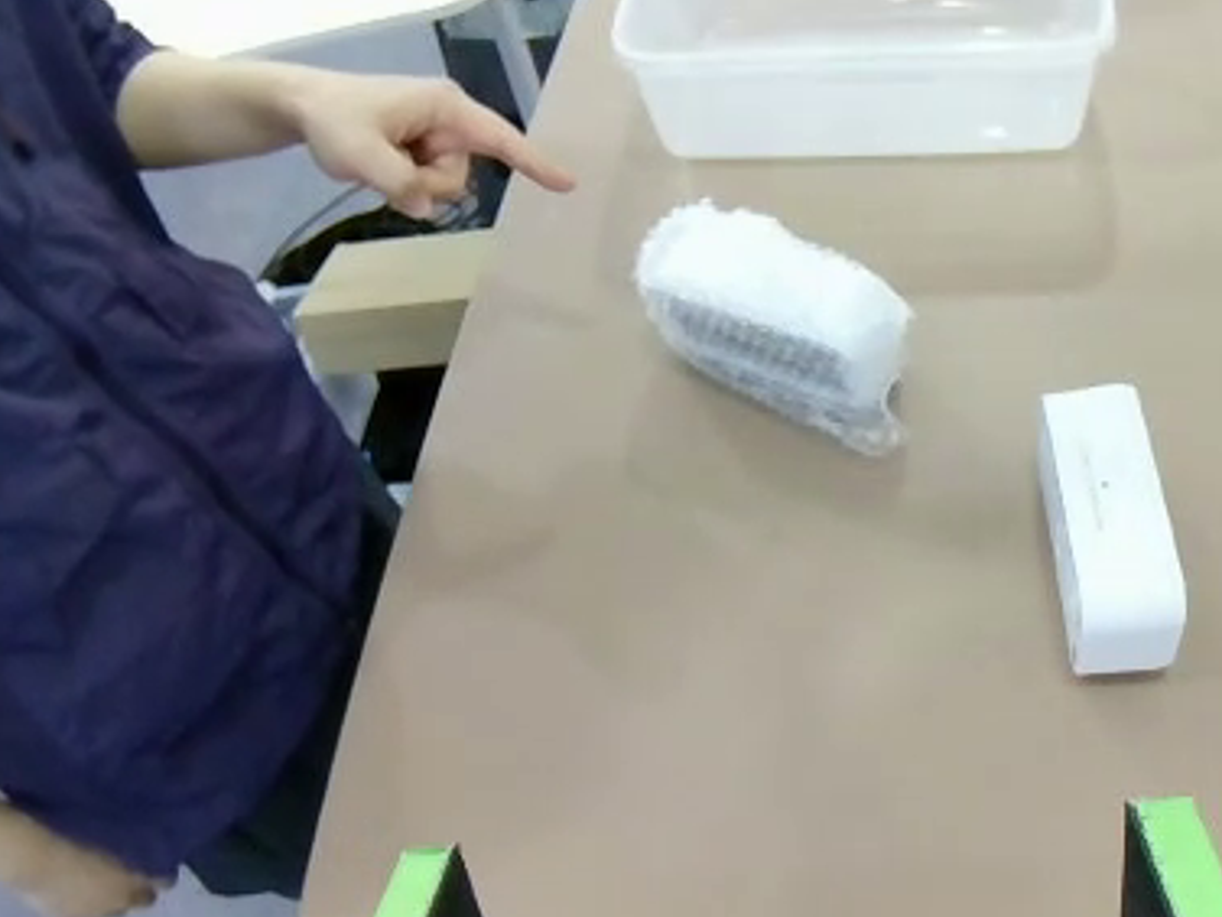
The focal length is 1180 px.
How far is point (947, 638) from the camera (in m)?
0.577
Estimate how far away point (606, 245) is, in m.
0.763
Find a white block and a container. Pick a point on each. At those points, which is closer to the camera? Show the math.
White block: pixel (1106, 505), depth ≈ 52.6 cm
Container: pixel (895, 66), depth ≈ 69.8 cm
Depths: 52.6 < 69.8
Closer to the camera: white block
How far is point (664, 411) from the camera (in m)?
0.676
